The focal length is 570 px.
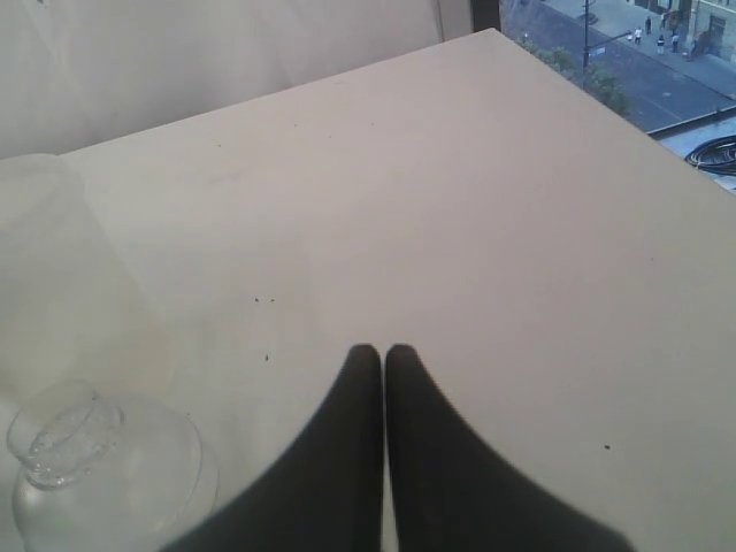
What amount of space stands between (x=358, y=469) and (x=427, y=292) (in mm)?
311

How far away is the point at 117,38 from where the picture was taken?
68.2 cm

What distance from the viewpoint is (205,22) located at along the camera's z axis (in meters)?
0.698

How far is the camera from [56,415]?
0.289 m

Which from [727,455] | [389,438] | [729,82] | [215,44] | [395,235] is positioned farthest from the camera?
[729,82]

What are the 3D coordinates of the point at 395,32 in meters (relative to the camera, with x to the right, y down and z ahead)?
(0.038, -0.297, 0.769)

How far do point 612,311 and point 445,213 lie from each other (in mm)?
154

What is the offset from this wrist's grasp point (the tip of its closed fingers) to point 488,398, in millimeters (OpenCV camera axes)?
(64, 45, 186)

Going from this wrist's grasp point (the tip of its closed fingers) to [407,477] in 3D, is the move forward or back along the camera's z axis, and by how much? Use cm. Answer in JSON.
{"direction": "back", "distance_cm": 4.7}

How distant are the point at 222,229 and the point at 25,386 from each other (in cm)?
22.1

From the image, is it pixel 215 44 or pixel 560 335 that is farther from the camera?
pixel 215 44

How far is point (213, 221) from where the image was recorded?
0.506 meters

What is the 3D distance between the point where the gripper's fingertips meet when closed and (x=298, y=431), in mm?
206

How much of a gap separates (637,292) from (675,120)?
1.597 m

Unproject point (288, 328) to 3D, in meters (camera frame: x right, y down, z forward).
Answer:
(-0.052, 0.051, 0.378)

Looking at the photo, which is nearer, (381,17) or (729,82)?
(381,17)

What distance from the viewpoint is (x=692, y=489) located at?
24.9 centimetres

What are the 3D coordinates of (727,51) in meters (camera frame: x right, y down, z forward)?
(1.199, -0.669, 1.900)

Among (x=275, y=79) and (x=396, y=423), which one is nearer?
(x=396, y=423)

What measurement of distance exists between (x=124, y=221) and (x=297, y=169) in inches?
6.64

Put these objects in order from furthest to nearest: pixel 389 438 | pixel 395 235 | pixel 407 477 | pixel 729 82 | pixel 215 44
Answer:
pixel 729 82 → pixel 215 44 → pixel 395 235 → pixel 389 438 → pixel 407 477

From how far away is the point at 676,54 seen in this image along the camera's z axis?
1.946 metres

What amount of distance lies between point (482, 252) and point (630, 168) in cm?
15.2

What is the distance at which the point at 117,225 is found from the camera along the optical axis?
1.745 ft

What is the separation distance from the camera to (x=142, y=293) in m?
0.439

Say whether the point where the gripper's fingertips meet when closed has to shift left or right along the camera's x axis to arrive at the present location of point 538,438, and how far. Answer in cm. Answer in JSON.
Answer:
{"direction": "right", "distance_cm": 8.3}

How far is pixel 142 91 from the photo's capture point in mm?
722
